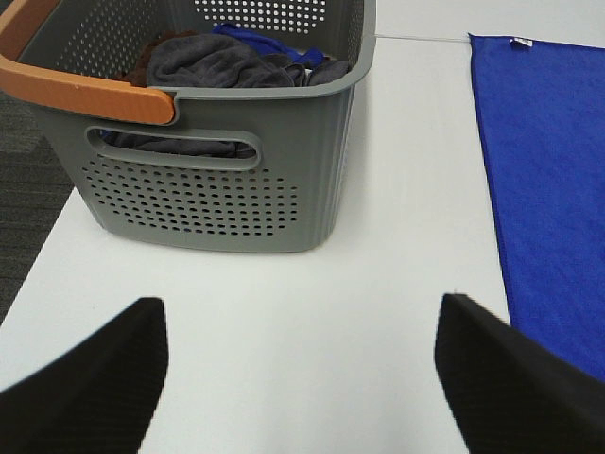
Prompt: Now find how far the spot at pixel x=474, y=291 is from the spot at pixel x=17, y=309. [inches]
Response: ~15.3 in

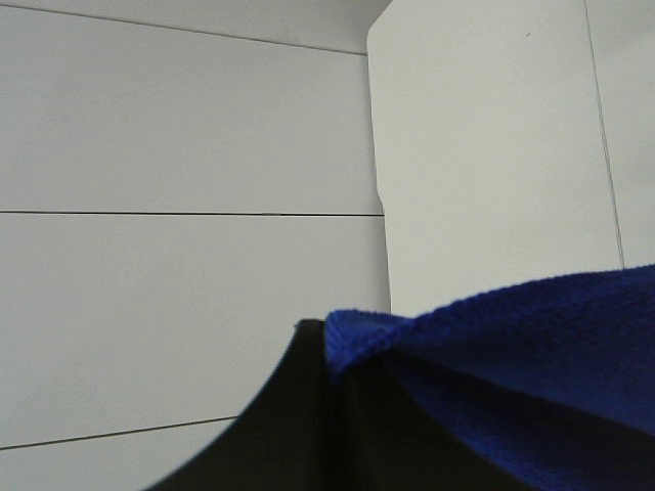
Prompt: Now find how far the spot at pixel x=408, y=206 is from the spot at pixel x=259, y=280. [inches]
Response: ~13.9 in

